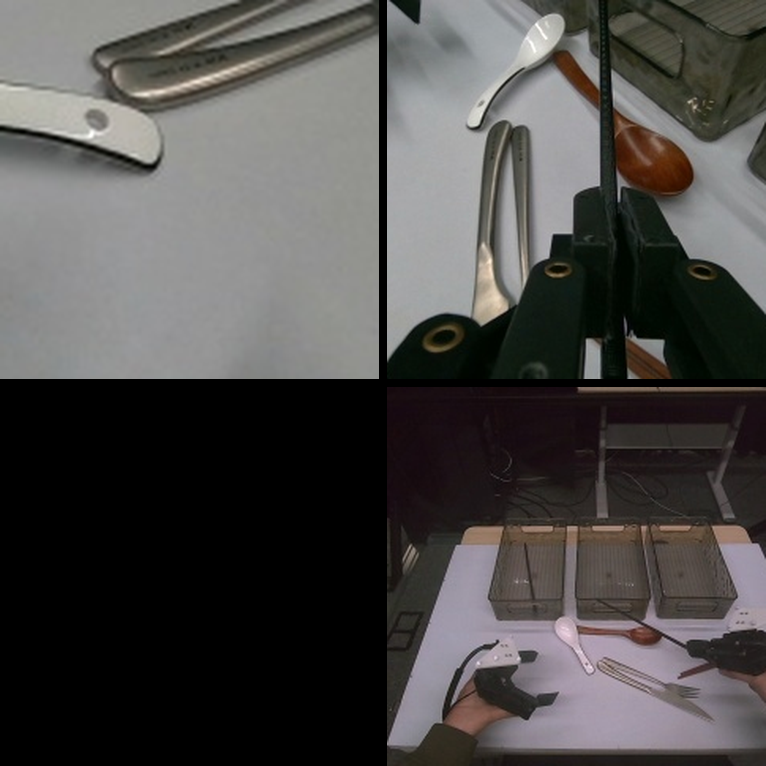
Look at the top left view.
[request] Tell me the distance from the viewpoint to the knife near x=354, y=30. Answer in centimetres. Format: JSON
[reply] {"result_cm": 25.3}
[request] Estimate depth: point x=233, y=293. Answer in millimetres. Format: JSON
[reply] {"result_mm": 170}
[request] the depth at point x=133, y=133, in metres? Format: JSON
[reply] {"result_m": 0.185}
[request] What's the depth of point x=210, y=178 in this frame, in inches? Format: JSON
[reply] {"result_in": 7.6}
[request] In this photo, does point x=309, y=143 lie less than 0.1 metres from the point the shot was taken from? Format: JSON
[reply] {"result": false}
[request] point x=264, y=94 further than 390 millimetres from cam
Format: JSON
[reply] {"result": false}
